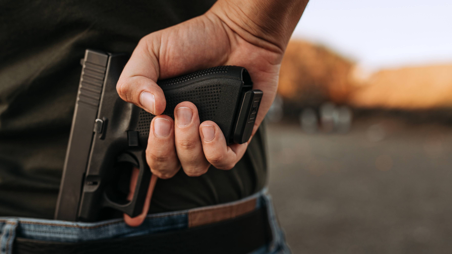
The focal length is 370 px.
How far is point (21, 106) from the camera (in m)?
0.265
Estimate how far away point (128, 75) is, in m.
0.241
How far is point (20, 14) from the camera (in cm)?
25.7
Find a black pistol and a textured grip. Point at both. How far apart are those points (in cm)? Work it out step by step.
Black pistol: at (130, 130), depth ≈ 26.3 cm
Textured grip: at (203, 95), depth ≈ 24.8 cm
Gap in the image plane ≈ 5.8 cm
Depth gap = 26.3 - 24.8 = 1.5 cm
Distance = sqrt(gap in the image plane^2 + depth gap^2) = sqrt(5.8^2 + 1.5^2) = 6.0 cm
